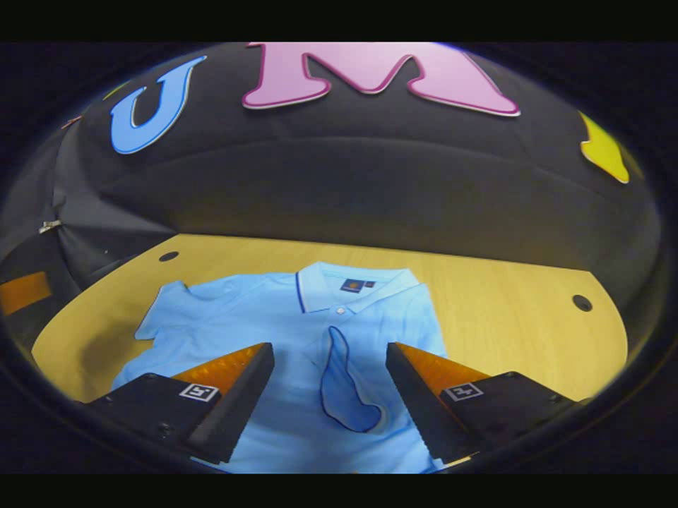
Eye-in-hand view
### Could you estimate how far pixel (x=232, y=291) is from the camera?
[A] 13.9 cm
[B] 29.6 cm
B

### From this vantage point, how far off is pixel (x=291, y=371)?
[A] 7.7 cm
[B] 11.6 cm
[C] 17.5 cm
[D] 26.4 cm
C

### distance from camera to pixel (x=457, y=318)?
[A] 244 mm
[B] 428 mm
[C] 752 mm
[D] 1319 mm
A

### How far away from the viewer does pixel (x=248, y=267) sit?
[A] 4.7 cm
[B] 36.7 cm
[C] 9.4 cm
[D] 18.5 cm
B

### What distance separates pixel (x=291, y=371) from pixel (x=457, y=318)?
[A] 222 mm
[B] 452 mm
A

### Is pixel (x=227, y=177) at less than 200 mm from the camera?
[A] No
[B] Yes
A

